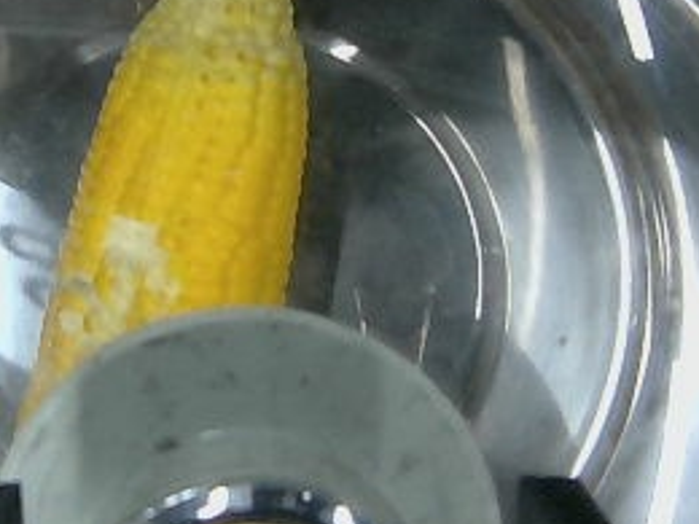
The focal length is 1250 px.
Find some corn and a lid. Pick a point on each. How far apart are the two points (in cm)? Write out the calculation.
Corn: at (189, 181), depth ≈ 23.8 cm
Lid: at (627, 184), depth ≈ 26.0 cm
Gap across the image ≈ 9.2 cm
Depth gap = 26.0 - 23.8 = 2.2 cm
Distance = √(gap across the image² + depth gap²) = √(9.2² + 2.2²) = 9.5 cm
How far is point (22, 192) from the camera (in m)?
0.294
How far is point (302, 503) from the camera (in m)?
0.142
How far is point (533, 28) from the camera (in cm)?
25.9
